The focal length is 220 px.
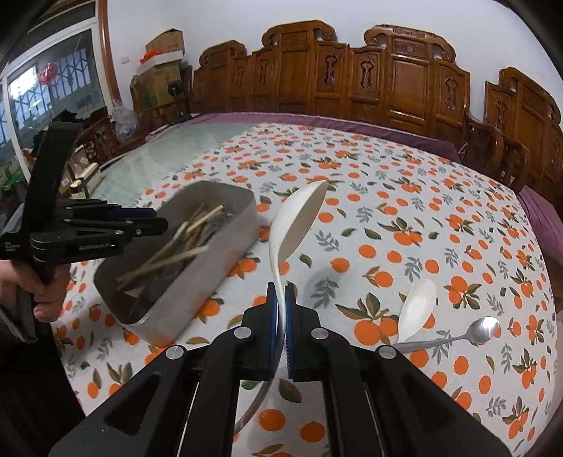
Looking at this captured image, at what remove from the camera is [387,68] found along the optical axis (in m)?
0.791

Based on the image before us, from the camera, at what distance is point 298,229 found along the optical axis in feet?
0.426

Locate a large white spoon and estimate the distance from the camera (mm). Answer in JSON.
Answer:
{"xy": [299, 218], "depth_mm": 127}

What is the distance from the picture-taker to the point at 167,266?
9.86 inches

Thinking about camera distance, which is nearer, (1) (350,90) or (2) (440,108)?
(2) (440,108)

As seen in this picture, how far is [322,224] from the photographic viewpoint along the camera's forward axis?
11.26 inches

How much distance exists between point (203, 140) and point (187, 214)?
0.422 metres

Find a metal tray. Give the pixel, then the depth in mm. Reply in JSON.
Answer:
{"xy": [225, 246], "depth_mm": 220}

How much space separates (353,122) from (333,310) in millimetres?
1115

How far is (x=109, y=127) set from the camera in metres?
0.942

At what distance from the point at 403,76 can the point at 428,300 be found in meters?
1.204

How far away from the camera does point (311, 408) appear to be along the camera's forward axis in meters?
0.133

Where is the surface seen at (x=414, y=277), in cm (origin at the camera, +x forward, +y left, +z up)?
(21.0, -15.3, -4.6)

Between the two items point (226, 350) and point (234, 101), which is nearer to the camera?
point (226, 350)

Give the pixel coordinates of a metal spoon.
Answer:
(484, 330)

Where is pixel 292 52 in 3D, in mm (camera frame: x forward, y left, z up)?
(1008, -79, 1183)

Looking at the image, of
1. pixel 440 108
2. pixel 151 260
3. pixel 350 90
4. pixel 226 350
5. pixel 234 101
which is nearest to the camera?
pixel 226 350

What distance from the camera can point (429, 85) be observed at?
713 millimetres

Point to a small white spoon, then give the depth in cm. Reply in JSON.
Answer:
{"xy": [417, 309], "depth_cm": 17.2}

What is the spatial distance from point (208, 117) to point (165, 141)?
3.003 feet

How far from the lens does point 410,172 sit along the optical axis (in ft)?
1.236

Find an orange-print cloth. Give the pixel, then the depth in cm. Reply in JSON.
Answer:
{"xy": [405, 197], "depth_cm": 31.6}
